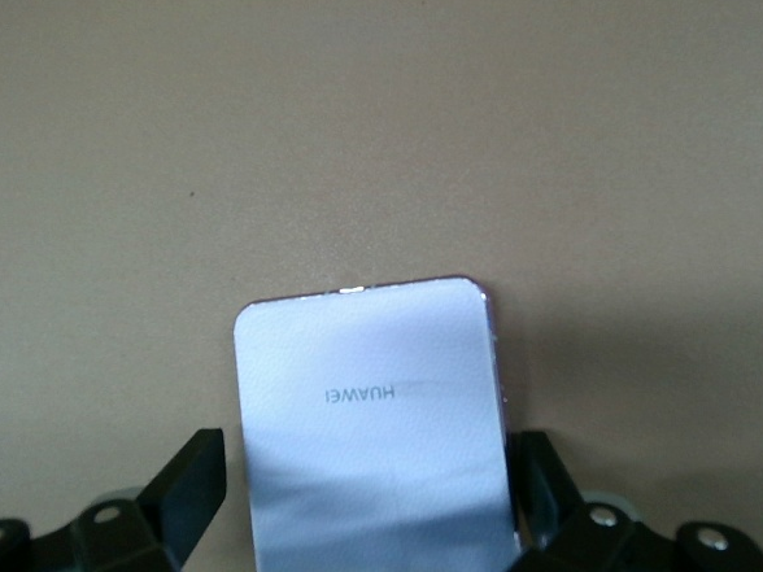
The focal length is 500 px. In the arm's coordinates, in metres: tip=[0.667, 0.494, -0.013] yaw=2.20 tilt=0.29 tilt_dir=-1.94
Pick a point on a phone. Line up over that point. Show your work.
Phone: at (371, 429)
Where the gripper would land: (377, 445)
Error right in the picture ≈ 0.003 m
Error up in the picture ≈ 0.010 m
Picture right, in the arm's axes = (cos(yaw), sin(yaw)) = (cos(2.20), sin(2.20)) = (-0.589, 0.808)
Picture up, in the arm's axes = (-sin(yaw), cos(yaw)) = (-0.808, -0.589)
Move = error right × picture right + error up × picture up = 0.003 × (-0.589, 0.808) + 0.010 × (-0.808, -0.589) = (-0.010, -0.003) m
New position = tip + move = (0.667, 0.494) + (-0.010, -0.003) = (0.657, 0.491) m
Length of the move = √((-0.010)² + (-0.003)²) = 0.010 m
Lined up before moving (within 0.02 m)? 0.010 < 0.02, so yes
